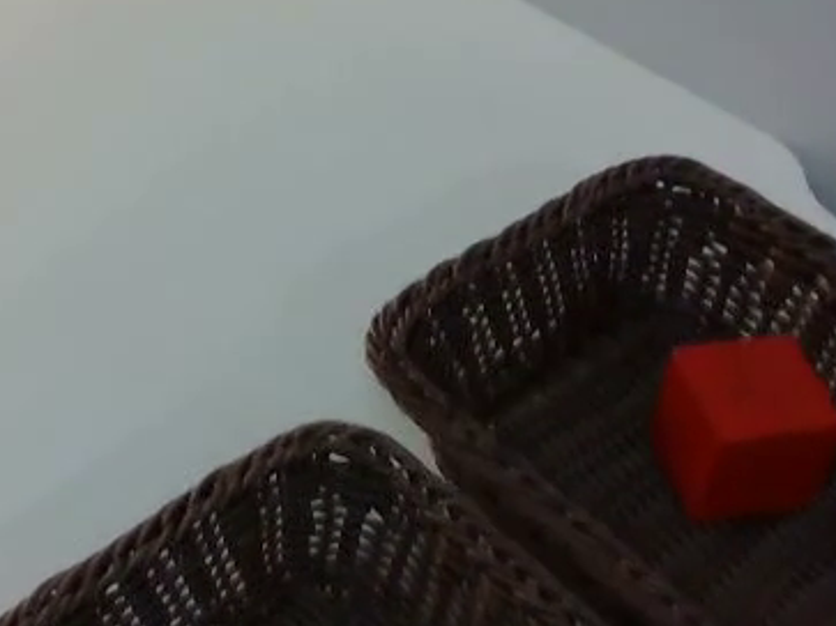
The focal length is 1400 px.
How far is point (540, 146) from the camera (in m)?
0.737
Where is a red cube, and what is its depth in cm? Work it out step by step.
Pixel: (749, 422)
Opposite edges: (740, 341), (758, 513)
Apparent size = √((758 − 740)² + (513 − 341)²) = 173 px
Real size ≈ 6.7 cm
Depth = focal length × real size ÷ apparent size = 1400 × 6.7 ÷ 173 = 54.2 cm
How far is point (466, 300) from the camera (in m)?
0.577
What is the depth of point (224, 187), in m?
0.724
